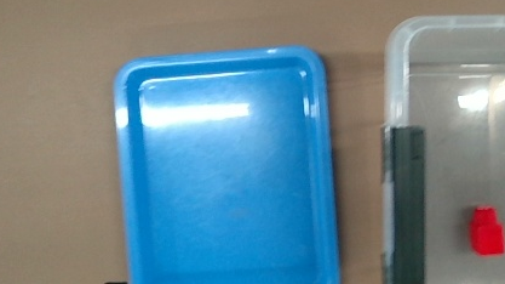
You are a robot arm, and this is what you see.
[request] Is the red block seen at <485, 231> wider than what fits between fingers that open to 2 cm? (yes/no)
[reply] Yes.
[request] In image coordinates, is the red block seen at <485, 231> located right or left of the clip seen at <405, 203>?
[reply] right
